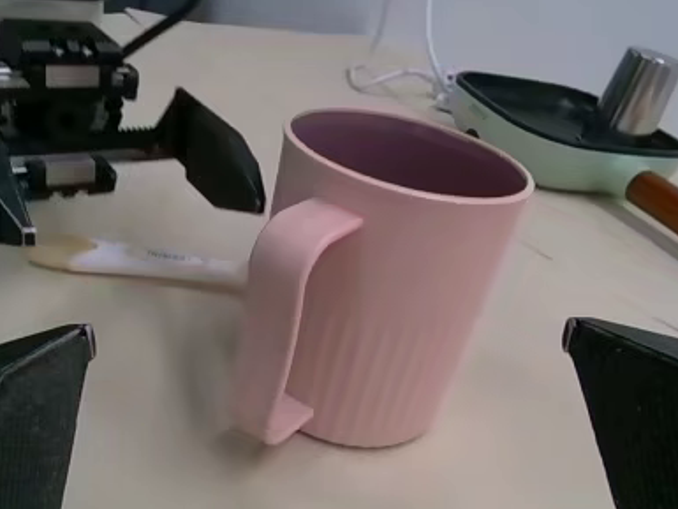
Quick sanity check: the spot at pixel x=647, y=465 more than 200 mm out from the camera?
No
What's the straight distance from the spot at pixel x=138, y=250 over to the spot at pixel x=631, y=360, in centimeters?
26.9 cm
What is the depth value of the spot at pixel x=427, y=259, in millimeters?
203 mm
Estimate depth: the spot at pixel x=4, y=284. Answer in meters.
0.283 m
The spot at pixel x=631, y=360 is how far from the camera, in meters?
0.087 m
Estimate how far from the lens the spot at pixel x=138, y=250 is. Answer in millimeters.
322 mm
